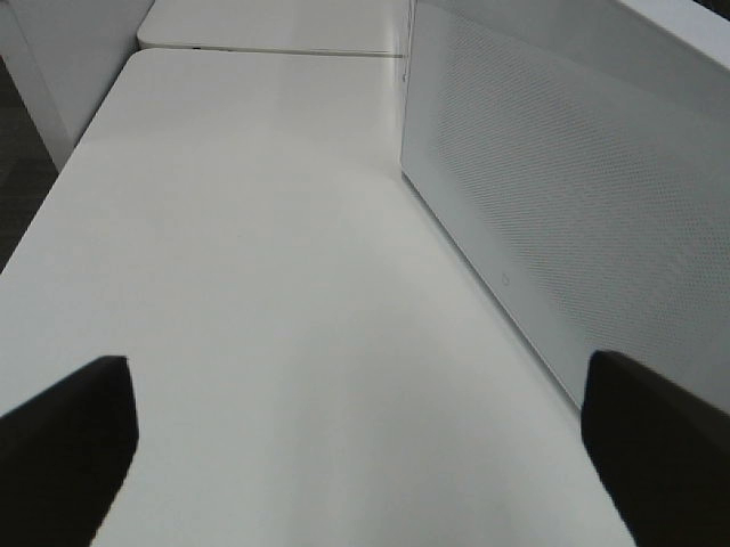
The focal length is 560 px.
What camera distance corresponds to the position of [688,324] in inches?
10.81

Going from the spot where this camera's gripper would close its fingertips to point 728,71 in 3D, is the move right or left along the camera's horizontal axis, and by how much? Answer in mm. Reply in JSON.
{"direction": "right", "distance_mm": 141}

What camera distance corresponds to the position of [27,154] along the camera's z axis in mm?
1727

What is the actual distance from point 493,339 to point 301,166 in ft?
0.849

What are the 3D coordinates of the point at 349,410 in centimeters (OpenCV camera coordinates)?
(-0.9, 11.2, 39.1)

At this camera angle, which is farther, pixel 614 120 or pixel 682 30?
pixel 614 120

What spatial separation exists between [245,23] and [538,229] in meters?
0.558

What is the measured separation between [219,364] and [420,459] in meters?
0.159

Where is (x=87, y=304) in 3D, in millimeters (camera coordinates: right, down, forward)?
(-218, 44, 449)

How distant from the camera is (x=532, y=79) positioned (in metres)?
0.331

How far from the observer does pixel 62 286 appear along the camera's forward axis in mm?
461

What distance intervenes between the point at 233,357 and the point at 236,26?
509 millimetres

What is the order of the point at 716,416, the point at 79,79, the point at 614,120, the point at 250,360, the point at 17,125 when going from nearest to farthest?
the point at 716,416 → the point at 614,120 → the point at 250,360 → the point at 79,79 → the point at 17,125

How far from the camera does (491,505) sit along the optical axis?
35.1cm

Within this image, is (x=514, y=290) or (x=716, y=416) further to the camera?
(x=514, y=290)

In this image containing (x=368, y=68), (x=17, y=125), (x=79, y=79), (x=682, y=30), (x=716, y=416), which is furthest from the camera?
(x=17, y=125)

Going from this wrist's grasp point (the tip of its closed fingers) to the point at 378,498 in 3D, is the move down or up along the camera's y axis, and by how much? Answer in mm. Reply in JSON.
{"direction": "down", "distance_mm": 124}

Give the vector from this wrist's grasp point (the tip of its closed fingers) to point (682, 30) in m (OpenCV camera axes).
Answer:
(0.134, -0.124, 0.118)

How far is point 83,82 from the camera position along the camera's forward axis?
60.5 cm

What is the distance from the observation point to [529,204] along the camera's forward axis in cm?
37.0

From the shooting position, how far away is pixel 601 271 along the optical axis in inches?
12.69

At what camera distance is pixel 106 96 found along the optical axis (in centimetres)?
64.3

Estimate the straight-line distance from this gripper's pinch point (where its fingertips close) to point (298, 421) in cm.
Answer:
28.2

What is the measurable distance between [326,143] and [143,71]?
26.1cm

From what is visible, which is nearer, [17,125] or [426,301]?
[426,301]

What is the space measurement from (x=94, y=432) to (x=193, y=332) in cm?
34.1

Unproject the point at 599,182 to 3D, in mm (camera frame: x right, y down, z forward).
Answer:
(127, -35, 304)
